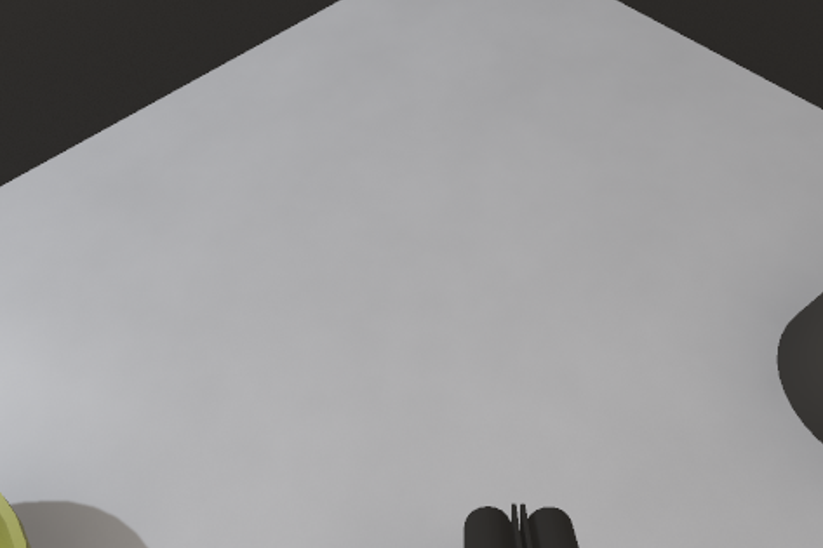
Of the spot at <89, 373> and the spot at <477, 263>, which is nearer to your fingertips? The spot at <477, 263>.
